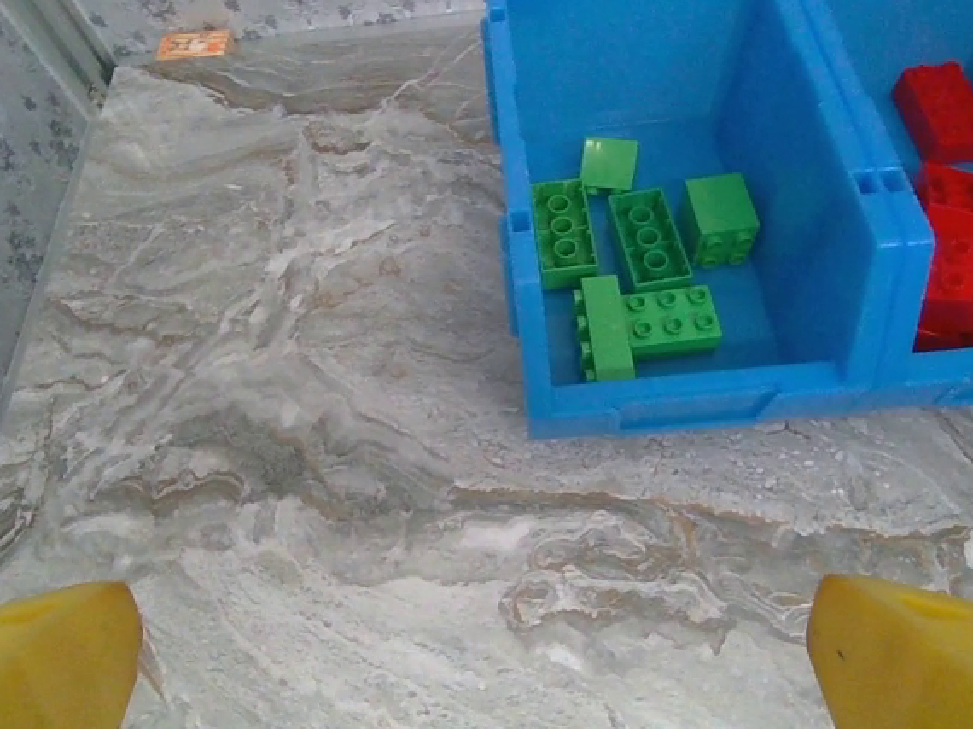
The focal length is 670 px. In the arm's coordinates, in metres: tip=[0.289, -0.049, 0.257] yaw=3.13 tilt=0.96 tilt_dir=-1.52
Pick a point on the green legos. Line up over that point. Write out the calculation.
Green legos: pixel (651, 239)
Going straight down, the gripper lands at: (525, 704)
Offset right in the image: about 0.084 m
Offset up in the image: about 0.235 m
Image right, in the arm's axes = (cos(yaw), sin(yaw)) = (cos(3.13), sin(3.13)) = (-1.000, 0.012)
Image up, in the arm's axes = (-sin(yaw), cos(yaw)) = (-0.012, -1.000)
Move = offset right * image right + offset up * image up = 0.084 * (-1.000, 0.012) + 0.235 * (-0.012, -1.000) = (-0.087, -0.234) m
Goal = tip + move = (0.289, -0.049) + (-0.087, -0.234) = (0.202, -0.283) m
Length of the move = sqrt((-0.087)^2 + (-0.234)^2) = 0.250 m
Lined up to begin with (within 0.02 m)? 0.250 >= 0.02, so no
